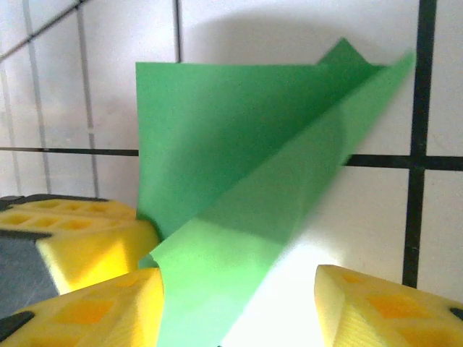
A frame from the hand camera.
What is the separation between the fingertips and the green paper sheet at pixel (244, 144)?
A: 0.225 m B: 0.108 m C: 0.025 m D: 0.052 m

D

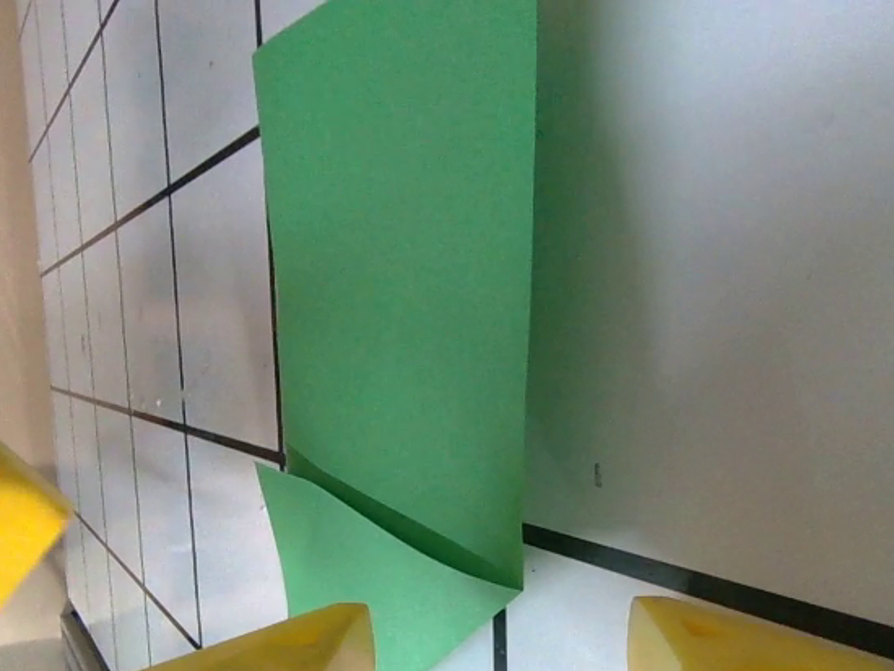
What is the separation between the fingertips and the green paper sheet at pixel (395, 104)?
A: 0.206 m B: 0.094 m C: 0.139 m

B

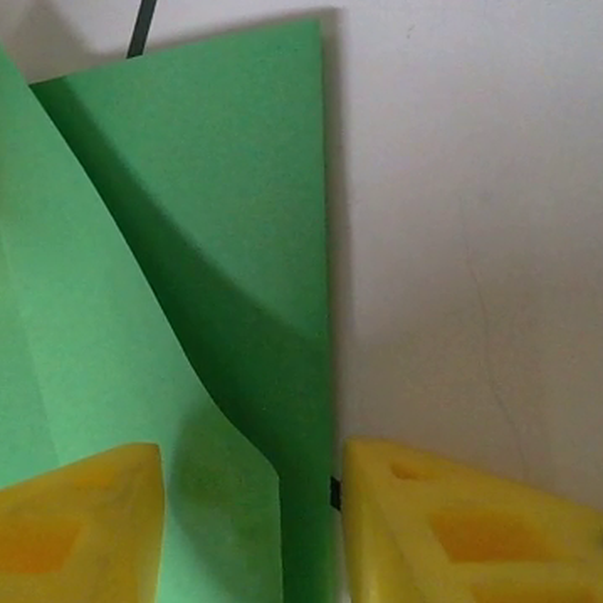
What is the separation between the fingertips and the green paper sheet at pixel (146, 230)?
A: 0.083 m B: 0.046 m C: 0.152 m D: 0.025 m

B

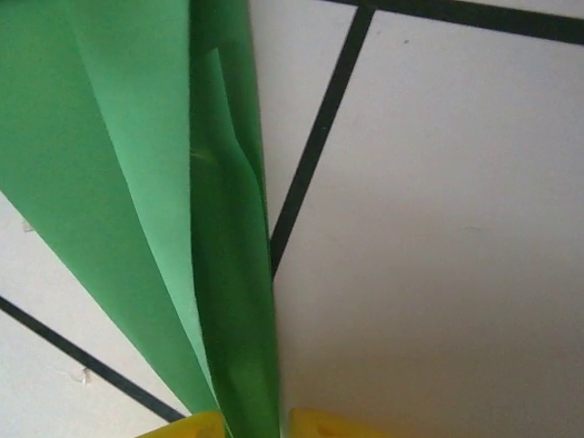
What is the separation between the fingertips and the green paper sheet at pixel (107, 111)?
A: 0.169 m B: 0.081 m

B

